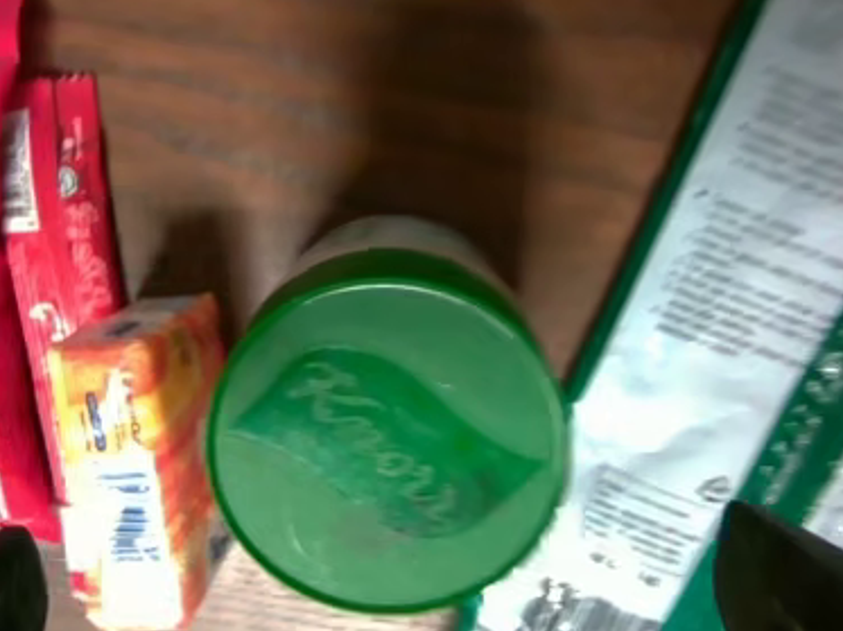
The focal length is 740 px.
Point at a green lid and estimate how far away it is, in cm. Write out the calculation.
Position in the image: (387, 442)
Edge pixels: (277, 292), (499, 577)
Apparent size = √((499 - 277)² + (577 - 292)²) = 361 px
Real size ≈ 6.6 cm
Distance from the camera = focal length · real size / apparent size = 740 · 6.6 / 361 = 13.5 cm
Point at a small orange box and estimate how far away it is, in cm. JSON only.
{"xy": [132, 455], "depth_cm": 16.8}
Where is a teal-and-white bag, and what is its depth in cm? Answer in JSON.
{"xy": [819, 338], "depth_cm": 19.0}
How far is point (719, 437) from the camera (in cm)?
19.9
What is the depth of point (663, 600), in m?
0.21
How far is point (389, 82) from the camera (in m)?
0.20
